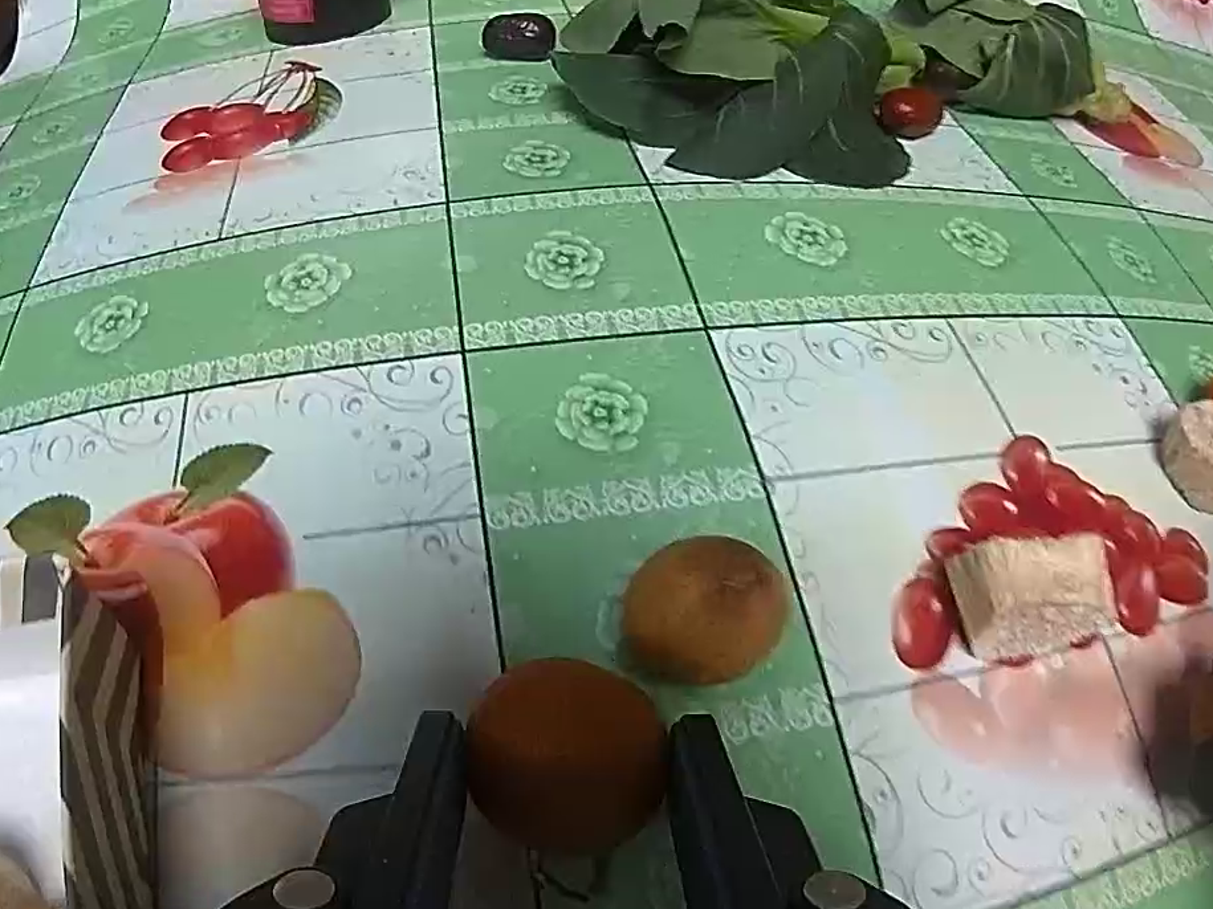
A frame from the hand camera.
the brown fruit at (569, 748) breadth (cm):
3
the brown fruit at (569, 748) range from camera (cm):
11
